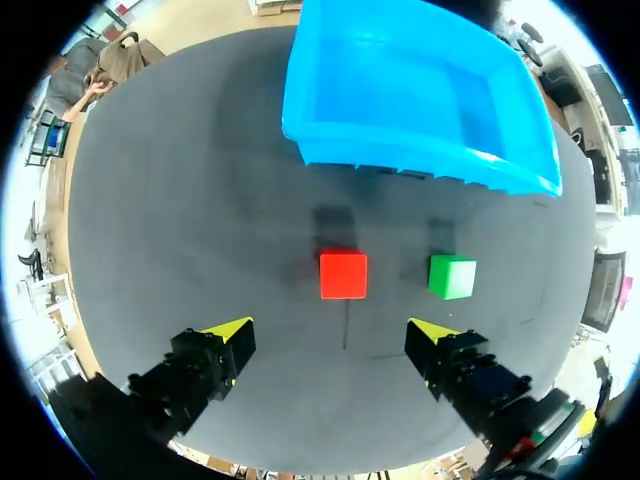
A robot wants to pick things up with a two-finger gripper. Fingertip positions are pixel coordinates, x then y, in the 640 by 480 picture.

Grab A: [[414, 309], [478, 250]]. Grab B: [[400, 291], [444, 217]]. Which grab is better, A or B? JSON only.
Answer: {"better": "A", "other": "slips"}

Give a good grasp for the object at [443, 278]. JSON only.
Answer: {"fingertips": [[428, 311], [465, 237]]}

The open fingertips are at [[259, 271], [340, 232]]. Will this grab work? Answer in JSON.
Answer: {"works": false, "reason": "slips"}

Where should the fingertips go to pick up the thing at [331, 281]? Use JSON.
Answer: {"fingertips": [[306, 269], [374, 268]]}

